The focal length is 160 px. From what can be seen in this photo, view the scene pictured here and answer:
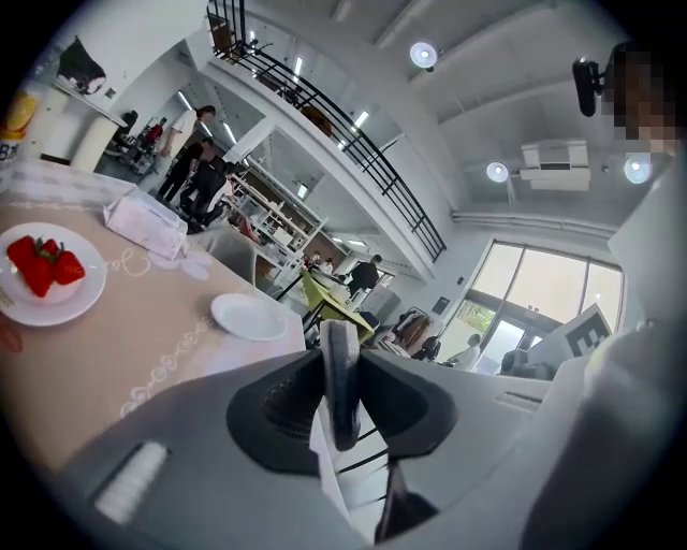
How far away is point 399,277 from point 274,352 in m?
5.102

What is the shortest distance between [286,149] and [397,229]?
3150 mm

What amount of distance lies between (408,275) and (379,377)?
5089 mm

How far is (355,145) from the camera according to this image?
3040mm

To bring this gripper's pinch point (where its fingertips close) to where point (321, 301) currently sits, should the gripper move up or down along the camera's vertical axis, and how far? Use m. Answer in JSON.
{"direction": "down", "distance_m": 0.165}

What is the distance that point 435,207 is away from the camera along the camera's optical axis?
4.079 metres

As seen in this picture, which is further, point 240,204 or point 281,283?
point 281,283

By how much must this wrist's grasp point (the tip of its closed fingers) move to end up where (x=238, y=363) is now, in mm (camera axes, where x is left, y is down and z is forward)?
(147, 69, 67)

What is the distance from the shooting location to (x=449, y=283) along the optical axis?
3.745 metres

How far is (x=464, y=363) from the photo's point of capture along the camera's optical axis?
221.1cm

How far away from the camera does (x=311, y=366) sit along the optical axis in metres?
0.084

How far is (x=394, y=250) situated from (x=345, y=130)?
10.242 ft

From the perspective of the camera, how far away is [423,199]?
12.706 feet

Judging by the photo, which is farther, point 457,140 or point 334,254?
point 334,254

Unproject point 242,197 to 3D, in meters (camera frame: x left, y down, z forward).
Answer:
(1.754, -1.305, 2.404)

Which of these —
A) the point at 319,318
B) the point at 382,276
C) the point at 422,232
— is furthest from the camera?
the point at 382,276

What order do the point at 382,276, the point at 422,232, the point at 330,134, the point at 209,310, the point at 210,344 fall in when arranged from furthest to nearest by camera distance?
the point at 382,276, the point at 422,232, the point at 330,134, the point at 209,310, the point at 210,344

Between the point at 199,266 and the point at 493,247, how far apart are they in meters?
5.503

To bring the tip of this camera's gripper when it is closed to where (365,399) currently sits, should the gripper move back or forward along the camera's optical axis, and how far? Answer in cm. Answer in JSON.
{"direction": "back", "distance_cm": 2.4}

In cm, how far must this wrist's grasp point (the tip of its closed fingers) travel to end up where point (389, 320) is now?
465.0

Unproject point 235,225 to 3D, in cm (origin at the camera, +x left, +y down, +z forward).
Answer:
(237.8, -104.3, 313.3)

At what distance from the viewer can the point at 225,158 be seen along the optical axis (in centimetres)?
200.8

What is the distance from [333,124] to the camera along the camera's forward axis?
8.894ft

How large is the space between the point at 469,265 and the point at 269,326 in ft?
15.449

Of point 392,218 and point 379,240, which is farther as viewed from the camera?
point 379,240

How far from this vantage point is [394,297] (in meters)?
4.436

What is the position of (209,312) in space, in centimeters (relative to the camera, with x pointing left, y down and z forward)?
(21.5, 6.5, 21.4)
